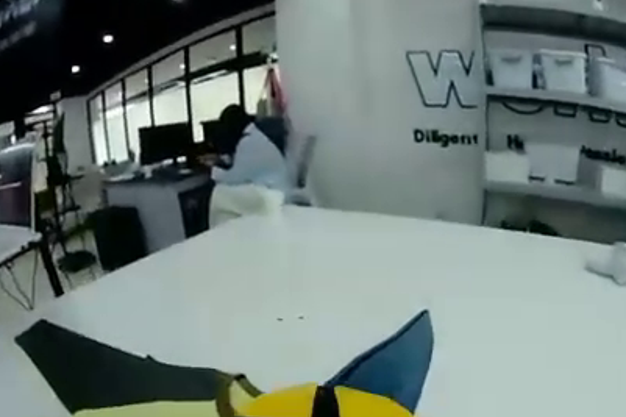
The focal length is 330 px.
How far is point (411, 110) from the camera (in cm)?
237.8
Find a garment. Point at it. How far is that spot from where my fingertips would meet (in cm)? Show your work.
Where the fingertips would meet: pixel (341, 369), depth ≈ 12.8 cm
Garment: pixel (259, 163), depth ≈ 215.9 cm
Forward = object depth − fingertip depth = 215.9 − 12.8 = 203.1 cm
Right of the fingertips ≈ -37.4 cm
Down from the fingertips ≈ -53.4 cm
Straight-line distance = √(forward² + right² + down²) = √(203.1² + (-37.4)² + (-53.4)²) = 213.3 cm
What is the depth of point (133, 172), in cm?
259.4
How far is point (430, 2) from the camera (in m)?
1.993
